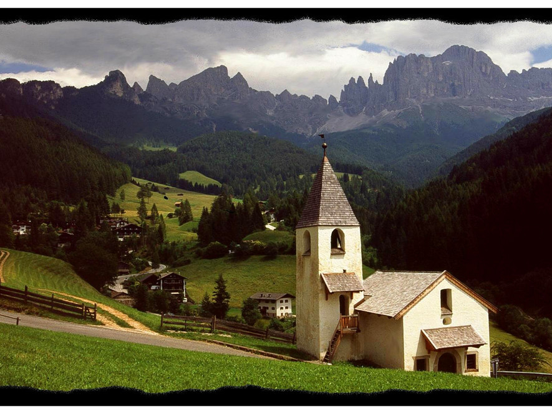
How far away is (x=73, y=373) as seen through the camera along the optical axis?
11157 mm

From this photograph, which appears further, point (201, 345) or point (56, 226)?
point (56, 226)

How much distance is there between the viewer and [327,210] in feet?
86.0

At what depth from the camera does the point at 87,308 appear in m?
31.1

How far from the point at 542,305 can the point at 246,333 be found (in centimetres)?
3477

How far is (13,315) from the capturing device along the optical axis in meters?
27.6

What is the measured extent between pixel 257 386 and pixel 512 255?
6552cm

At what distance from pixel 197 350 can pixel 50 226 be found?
188 ft

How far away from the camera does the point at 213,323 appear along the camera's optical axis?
32389 mm

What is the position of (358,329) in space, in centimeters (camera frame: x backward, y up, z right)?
(-2473, -649, 439)

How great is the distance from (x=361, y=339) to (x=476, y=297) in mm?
6163

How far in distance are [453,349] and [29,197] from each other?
44.8 m

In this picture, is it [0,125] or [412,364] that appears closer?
[412,364]

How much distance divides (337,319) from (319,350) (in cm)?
190

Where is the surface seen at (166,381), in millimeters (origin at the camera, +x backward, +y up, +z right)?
(-11550, -4359, -2735)

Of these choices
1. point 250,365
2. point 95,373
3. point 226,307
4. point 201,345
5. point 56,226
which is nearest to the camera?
point 95,373

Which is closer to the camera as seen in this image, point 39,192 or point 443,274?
point 443,274

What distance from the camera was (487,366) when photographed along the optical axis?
2302 cm

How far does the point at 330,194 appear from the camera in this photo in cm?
2686

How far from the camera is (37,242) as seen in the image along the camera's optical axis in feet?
194

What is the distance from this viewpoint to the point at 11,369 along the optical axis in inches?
403

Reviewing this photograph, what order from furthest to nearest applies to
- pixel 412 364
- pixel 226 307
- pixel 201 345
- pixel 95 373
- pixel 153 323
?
pixel 226 307 > pixel 153 323 > pixel 201 345 > pixel 412 364 > pixel 95 373

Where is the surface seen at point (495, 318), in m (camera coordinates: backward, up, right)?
(-53.94, -12.78, 25.19)
